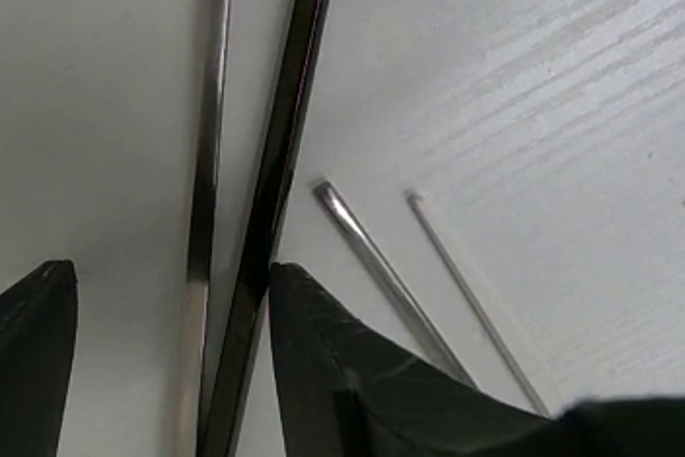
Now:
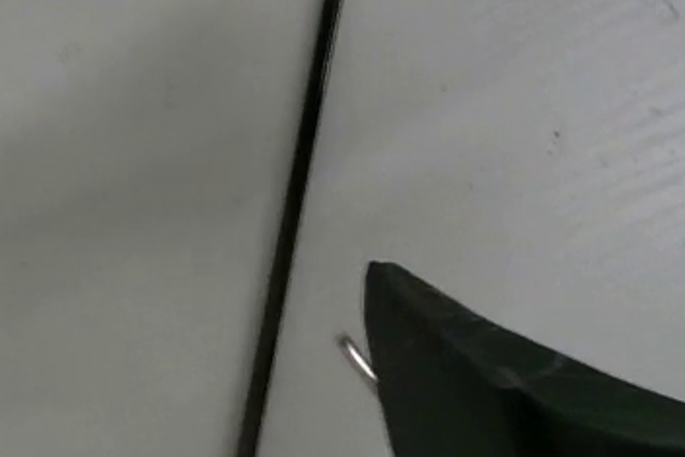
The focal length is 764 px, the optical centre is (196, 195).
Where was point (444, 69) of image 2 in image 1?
out of view
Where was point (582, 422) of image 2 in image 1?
on the gripper
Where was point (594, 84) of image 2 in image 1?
out of view
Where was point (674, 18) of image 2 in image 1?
out of view
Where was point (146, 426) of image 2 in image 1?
hidden
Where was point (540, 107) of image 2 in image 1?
out of view
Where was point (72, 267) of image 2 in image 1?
out of view
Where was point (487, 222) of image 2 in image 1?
out of view
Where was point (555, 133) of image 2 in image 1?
out of view
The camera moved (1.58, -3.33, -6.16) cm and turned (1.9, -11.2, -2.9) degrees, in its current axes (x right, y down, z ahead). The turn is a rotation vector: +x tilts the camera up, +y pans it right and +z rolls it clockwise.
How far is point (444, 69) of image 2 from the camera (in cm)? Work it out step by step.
In image 1: out of view, so can't triangulate
Depth ≈ 17.0 cm
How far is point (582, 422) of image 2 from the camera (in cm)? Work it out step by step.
In image 1: it moves with the camera, so can't triangulate
Depth ≈ 6.9 cm
